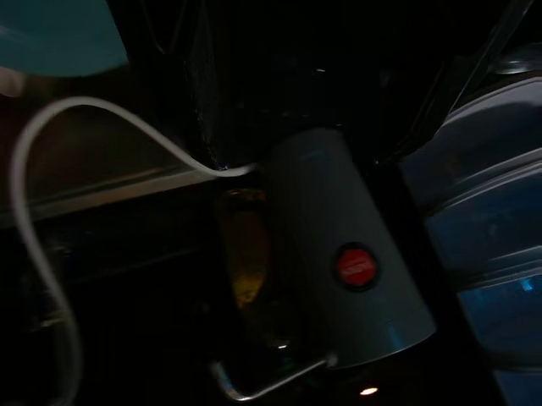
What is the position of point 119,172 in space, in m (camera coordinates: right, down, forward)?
(-0.195, -0.048, 0.428)

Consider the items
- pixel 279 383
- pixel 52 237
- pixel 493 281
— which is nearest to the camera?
pixel 279 383

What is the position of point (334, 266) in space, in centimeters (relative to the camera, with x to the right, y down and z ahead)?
(5.9, 5.5, 32.4)

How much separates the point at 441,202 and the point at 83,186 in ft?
1.51

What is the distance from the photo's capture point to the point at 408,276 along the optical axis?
336 millimetres

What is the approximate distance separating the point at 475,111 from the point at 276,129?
251 millimetres

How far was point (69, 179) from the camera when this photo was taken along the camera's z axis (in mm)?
424

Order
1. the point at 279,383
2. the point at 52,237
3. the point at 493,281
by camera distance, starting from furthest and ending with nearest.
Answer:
1. the point at 52,237
2. the point at 493,281
3. the point at 279,383

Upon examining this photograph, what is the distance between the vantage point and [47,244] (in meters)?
0.45

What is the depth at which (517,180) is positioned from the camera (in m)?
0.38

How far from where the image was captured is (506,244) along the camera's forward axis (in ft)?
1.28

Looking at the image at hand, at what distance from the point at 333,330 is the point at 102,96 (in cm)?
39.0

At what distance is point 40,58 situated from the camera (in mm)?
332

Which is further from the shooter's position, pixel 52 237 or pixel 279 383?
pixel 52 237

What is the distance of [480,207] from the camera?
1.360ft

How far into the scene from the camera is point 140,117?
413 mm

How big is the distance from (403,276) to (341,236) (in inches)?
2.86

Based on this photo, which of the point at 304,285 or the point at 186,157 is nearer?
the point at 304,285

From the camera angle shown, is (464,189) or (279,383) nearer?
(279,383)

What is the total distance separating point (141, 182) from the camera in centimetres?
42.7

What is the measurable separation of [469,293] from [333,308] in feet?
0.68

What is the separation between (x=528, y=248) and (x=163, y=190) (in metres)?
0.44

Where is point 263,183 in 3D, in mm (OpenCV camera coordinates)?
(-10, -30, 392)
